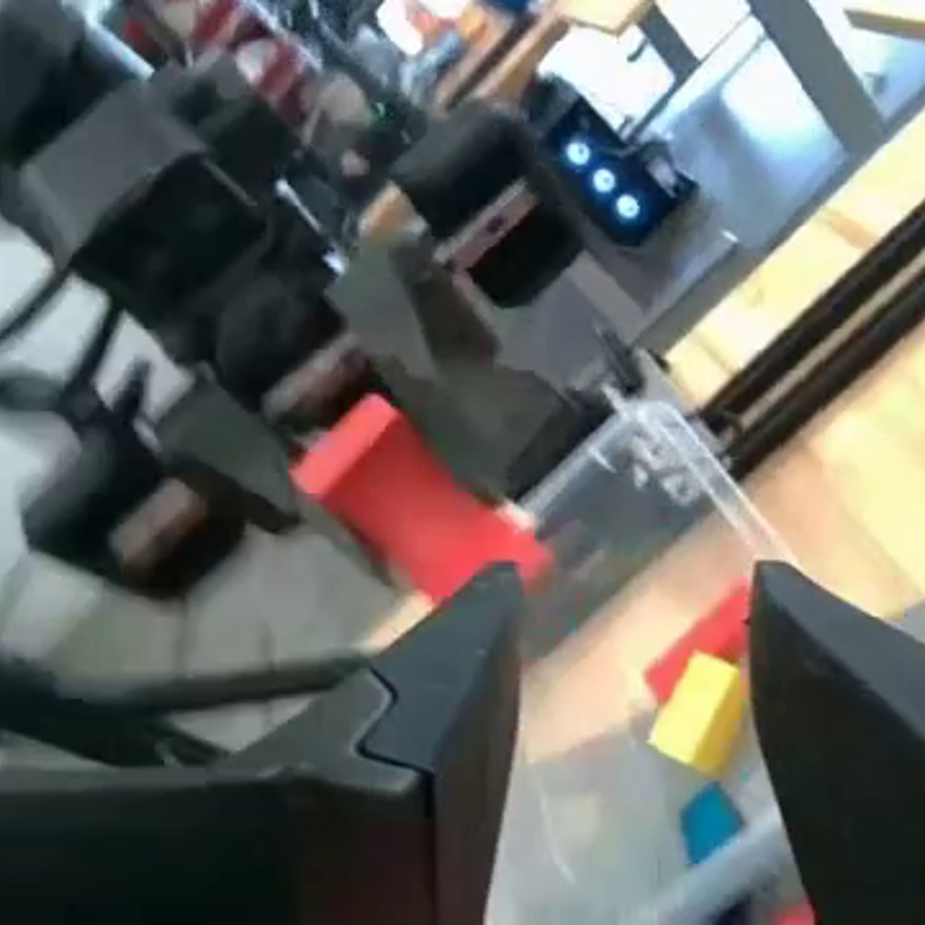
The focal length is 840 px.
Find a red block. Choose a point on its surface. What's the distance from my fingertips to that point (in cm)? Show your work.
Where the fingertips would meet: pixel (649, 607), depth: about 10.9 cm
Red block: pixel (373, 474), depth: about 22.1 cm
Ahead = object depth - fingertip depth = 22.1 - 10.9 = 11.2 cm
Right of the fingertips: about -6.2 cm
Down from the fingertips: about -1.6 cm
Total distance = sqrt(ahead^2 + right^2 + down^2) = sqrt(11.2^2 + (-6.2)^2 + (-1.6)^2) = 12.9 cm
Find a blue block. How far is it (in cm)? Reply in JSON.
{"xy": [710, 820], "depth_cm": 46.4}
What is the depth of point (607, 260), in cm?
275.5
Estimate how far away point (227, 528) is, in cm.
26.8
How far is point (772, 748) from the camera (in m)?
0.094
